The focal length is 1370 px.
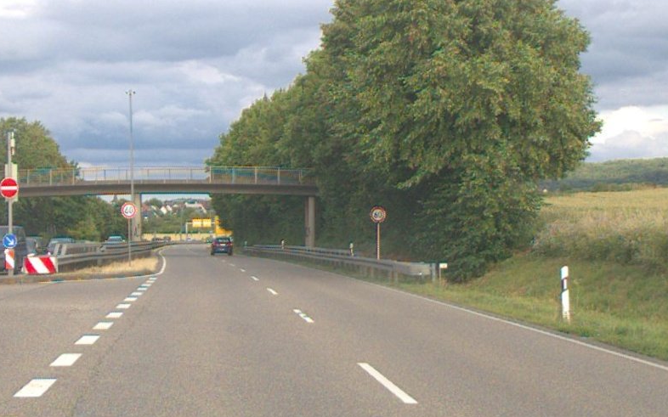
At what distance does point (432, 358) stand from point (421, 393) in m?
3.93

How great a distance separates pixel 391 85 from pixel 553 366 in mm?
31979

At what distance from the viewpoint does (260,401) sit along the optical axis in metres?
12.7

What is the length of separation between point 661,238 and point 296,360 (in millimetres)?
18152

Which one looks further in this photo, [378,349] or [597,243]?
[597,243]

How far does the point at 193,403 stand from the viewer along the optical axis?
1246 cm

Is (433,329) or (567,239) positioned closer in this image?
(433,329)

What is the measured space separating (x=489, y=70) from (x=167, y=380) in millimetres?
33434

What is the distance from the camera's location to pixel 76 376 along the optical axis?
48.2ft

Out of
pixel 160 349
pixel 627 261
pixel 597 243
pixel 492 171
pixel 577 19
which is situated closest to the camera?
pixel 160 349

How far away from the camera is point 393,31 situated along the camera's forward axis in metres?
48.7

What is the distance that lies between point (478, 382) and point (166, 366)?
3.65 metres

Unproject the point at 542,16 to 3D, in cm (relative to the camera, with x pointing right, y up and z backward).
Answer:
(748, 659, -5018)

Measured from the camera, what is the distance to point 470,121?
46525 millimetres

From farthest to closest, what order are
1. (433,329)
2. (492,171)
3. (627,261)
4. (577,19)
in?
(577,19)
(492,171)
(627,261)
(433,329)

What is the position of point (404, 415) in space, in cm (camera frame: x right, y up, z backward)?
(60, -170, -1184)

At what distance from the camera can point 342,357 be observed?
17339 mm

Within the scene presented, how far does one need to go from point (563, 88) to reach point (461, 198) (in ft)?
17.9

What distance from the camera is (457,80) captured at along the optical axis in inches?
1841

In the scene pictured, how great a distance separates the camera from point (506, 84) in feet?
156

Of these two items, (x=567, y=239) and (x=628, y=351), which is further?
(x=567, y=239)

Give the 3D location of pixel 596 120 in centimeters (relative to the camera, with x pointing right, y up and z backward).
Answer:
(913, 294, -4881)

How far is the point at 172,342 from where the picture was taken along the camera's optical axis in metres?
19.4
